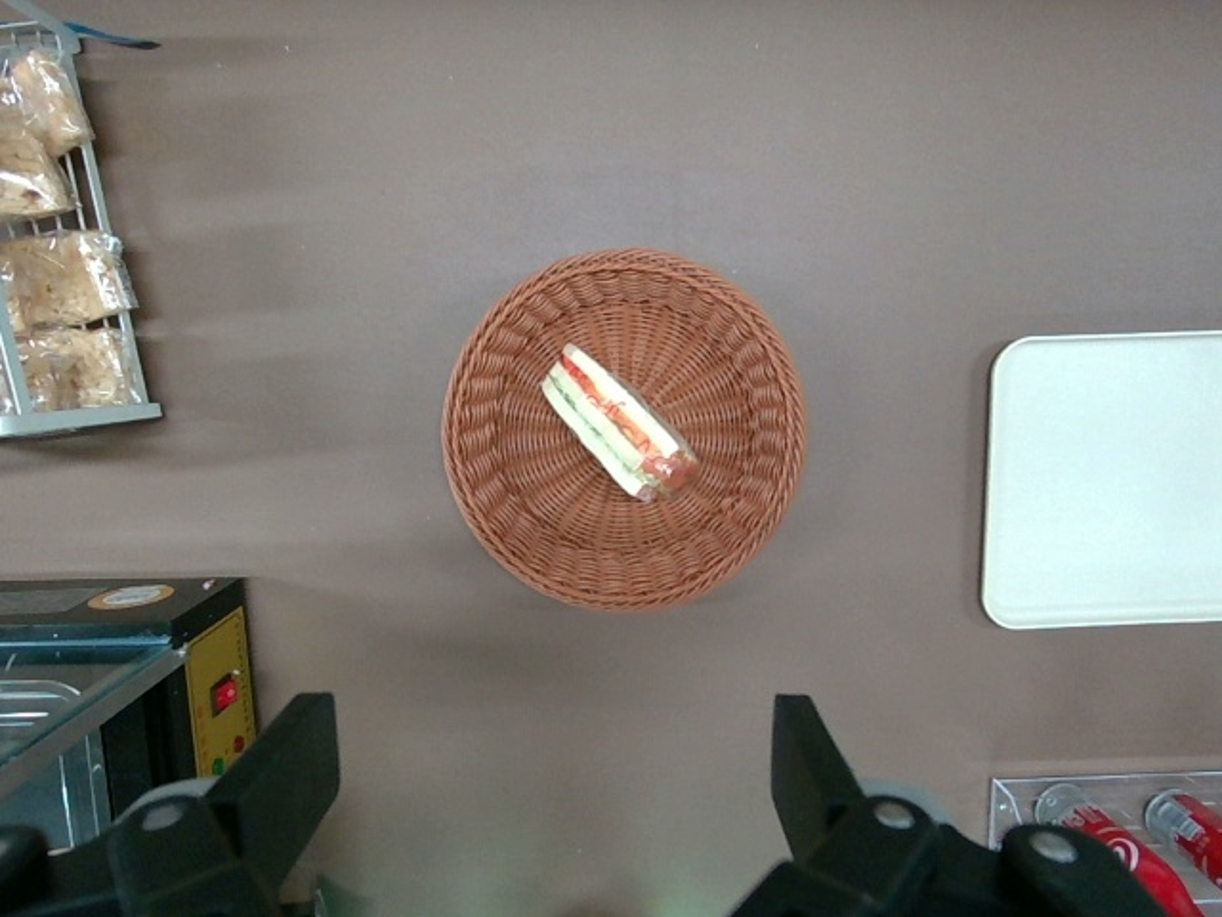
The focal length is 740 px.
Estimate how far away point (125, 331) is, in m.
0.57
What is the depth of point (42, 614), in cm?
54.7
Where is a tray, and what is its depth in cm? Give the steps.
Pixel: (1104, 428)
Opposite edges: (1101, 337), (1101, 623)
Size in pixels = 623 - 337 = 286 px
True size ≈ 25.1 cm
Depth = focal length * true size / size in pixels = 740 * 25.1 / 286 = 64.9 cm
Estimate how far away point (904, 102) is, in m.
0.59
